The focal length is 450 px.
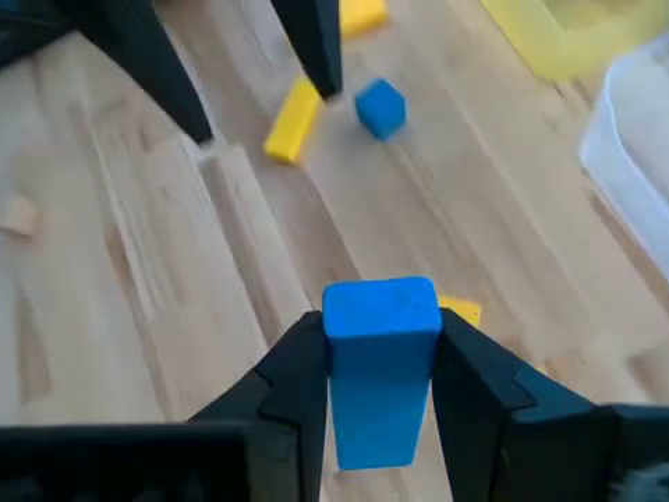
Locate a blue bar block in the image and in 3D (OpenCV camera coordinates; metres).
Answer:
(379, 366), at (0.010, 0.024, 0.096)

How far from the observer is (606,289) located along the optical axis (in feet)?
1.052

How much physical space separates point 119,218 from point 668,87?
0.470 metres

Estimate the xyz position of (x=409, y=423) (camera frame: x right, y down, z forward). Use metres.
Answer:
(0.019, 0.044, 0.115)

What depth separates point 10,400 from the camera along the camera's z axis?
373 mm

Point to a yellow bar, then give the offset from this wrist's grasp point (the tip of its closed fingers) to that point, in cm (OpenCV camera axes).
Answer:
(291, 119), offset (-4.6, -13.2, 27.9)

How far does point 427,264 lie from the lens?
1.141 feet

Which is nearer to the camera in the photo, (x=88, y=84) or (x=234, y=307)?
(x=234, y=307)

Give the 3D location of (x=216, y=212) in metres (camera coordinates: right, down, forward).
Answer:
(-0.102, -0.033, 0.391)

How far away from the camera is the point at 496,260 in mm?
340

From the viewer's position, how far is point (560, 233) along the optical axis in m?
0.337

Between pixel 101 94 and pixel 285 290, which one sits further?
pixel 101 94

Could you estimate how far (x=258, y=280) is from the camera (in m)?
0.367

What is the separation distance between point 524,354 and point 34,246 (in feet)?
1.410

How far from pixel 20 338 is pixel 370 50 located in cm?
40.1

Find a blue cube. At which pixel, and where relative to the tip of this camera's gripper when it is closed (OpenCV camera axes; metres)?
[381,108], offset (0.027, -0.132, 0.252)

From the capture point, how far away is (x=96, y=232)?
40.6 centimetres

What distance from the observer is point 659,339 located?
30.6 cm

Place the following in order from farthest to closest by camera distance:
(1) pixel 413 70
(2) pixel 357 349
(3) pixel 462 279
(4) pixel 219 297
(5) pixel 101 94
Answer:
(5) pixel 101 94
(1) pixel 413 70
(4) pixel 219 297
(3) pixel 462 279
(2) pixel 357 349

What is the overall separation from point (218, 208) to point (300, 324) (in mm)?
313
